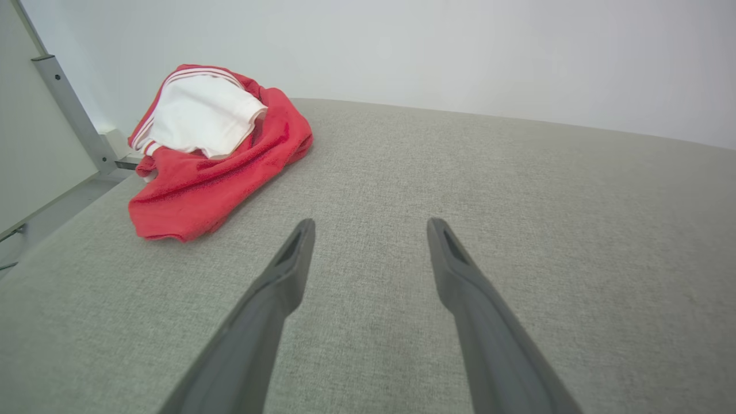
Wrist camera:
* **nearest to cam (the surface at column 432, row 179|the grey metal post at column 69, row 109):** surface at column 432, row 179
